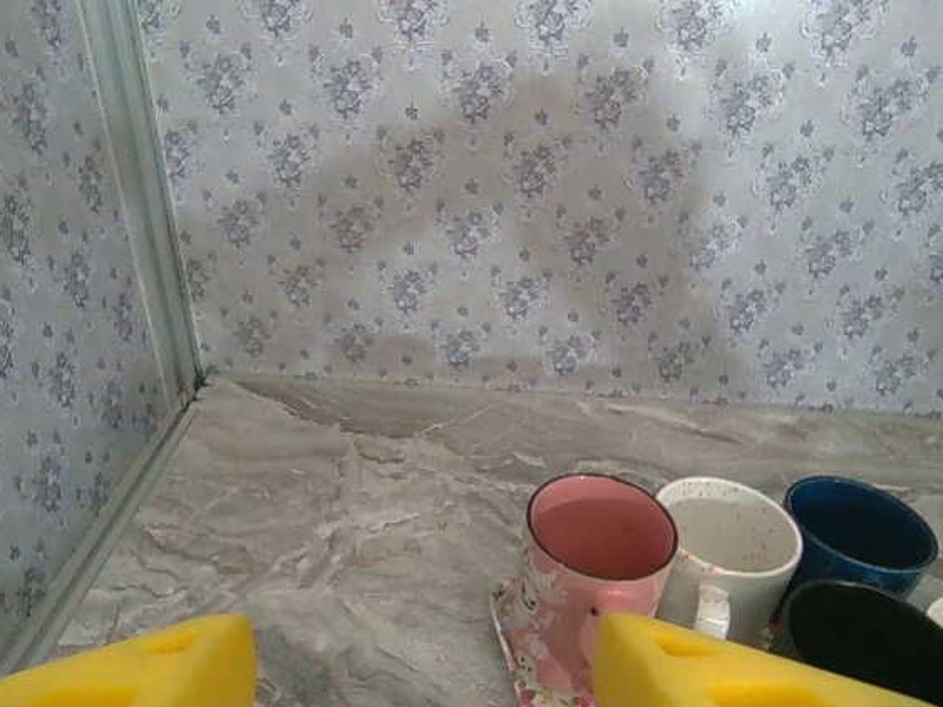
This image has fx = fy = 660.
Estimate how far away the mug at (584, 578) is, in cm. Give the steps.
Physical size ≈ 13.8 cm
Opposite edges: (548, 688), (618, 480)
Size in the image = sqrt((618 - 548)^2 + (688 - 480)^2) = 219 px
Distance = focal length * physical size / size in the image = 660 * 13.8 / 219 = 41.6 cm
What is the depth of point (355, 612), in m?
0.472
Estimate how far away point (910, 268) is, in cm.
62.9
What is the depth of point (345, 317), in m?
0.711
